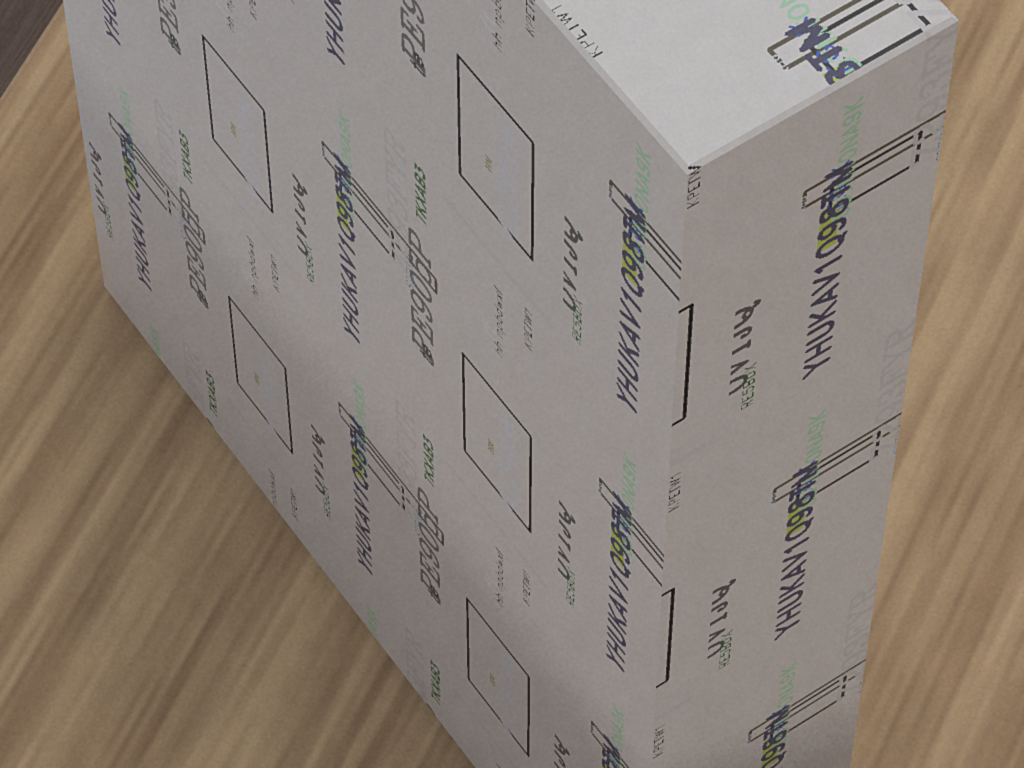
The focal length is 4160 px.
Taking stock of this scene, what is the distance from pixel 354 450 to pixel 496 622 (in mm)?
50

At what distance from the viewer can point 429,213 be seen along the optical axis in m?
0.715

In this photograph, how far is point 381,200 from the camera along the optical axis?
2.406 ft

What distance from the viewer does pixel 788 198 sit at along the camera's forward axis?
24.87 inches

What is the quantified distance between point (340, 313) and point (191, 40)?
59 millimetres

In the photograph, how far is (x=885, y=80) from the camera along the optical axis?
24.52 inches

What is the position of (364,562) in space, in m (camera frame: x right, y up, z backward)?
(-0.030, -0.037, -0.859)

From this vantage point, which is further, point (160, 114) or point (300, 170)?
point (160, 114)

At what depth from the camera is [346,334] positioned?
2.595 feet

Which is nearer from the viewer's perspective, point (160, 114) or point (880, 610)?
point (160, 114)

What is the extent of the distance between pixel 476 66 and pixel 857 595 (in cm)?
15.2

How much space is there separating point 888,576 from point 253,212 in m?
0.173

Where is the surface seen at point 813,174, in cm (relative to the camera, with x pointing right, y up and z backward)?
(4.6, 3.2, -63.1)

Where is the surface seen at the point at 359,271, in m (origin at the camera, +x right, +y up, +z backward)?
(-0.028, 0.021, -0.765)

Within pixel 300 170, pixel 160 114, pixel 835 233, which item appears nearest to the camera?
pixel 835 233

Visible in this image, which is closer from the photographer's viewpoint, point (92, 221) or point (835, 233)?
point (835, 233)

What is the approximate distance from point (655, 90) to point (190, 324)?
0.285 metres

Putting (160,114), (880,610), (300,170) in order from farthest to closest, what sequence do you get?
(880,610) → (160,114) → (300,170)

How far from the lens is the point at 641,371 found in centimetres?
66.4

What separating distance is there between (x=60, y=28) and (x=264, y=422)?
145 millimetres

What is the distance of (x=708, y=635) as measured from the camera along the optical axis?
73.4 centimetres

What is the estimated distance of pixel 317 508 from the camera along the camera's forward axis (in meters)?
0.870

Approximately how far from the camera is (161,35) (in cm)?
79.8
